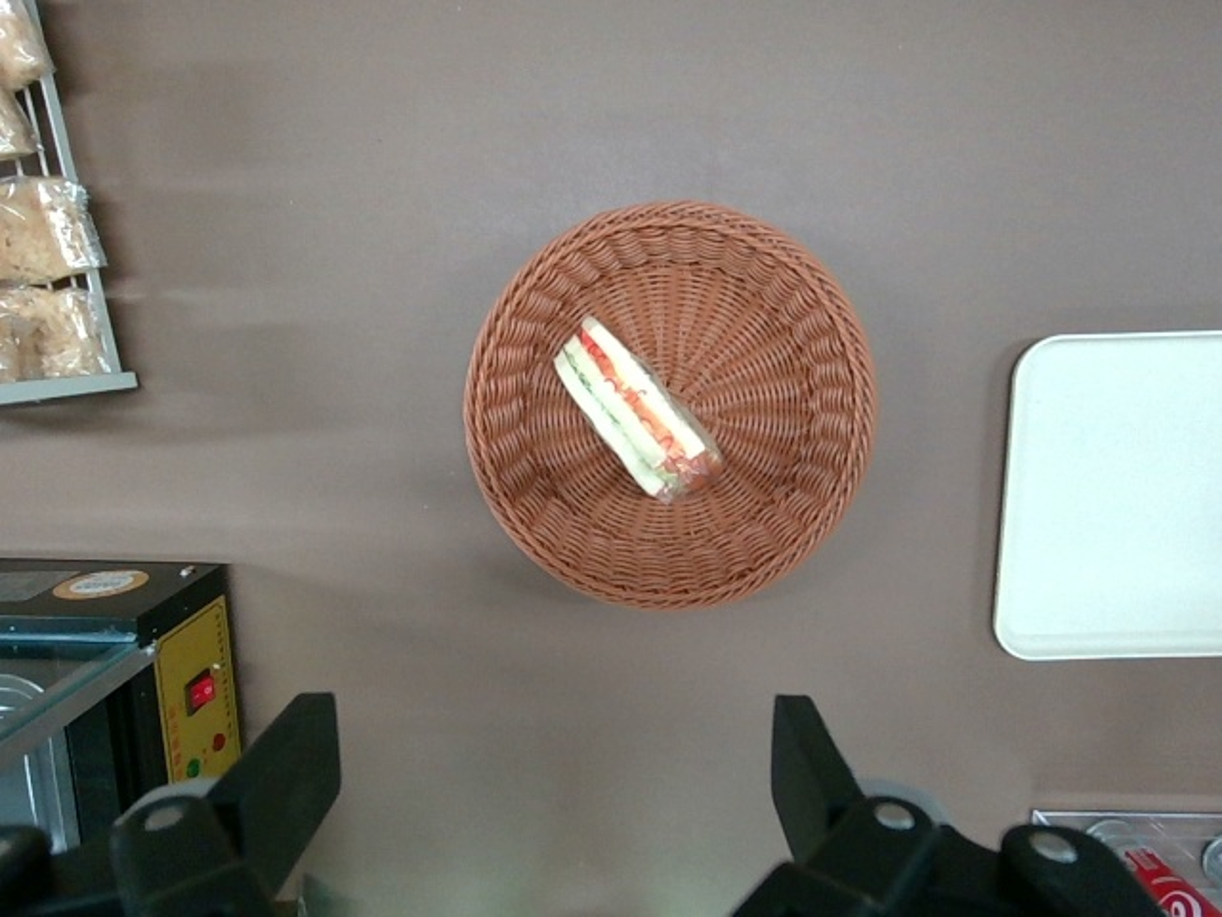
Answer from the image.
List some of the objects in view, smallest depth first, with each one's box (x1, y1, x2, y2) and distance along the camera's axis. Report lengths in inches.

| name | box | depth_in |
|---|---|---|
| wrapped sandwich | [554, 317, 724, 502] | 18.5 |
| black and yellow machine | [0, 560, 242, 850] | 18.8 |
| packaged bread | [0, 176, 105, 285] | 20.4 |
| packaged bread | [0, 308, 38, 384] | 20.9 |
| packaged bread | [0, 287, 111, 378] | 21.0 |
| gray wire rack | [0, 0, 137, 405] | 21.2 |
| brown wicker basket | [464, 203, 874, 609] | 21.8 |
| white rectangular tray | [995, 332, 1222, 659] | 23.4 |

